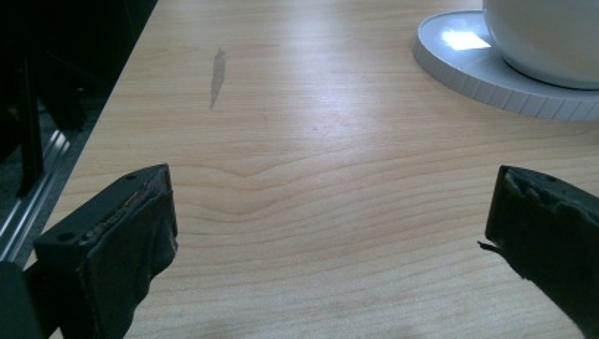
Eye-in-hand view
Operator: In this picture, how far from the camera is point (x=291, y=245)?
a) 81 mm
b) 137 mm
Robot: b) 137 mm
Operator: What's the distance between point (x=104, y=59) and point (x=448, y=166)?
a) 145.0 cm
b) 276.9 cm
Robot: a) 145.0 cm
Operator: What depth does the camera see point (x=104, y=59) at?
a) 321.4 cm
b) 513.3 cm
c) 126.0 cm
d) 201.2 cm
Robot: c) 126.0 cm
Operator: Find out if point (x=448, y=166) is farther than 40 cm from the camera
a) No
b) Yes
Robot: a) No
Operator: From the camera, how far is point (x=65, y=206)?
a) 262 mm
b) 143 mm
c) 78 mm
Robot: b) 143 mm
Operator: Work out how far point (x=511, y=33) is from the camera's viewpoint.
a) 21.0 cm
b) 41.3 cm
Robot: a) 21.0 cm
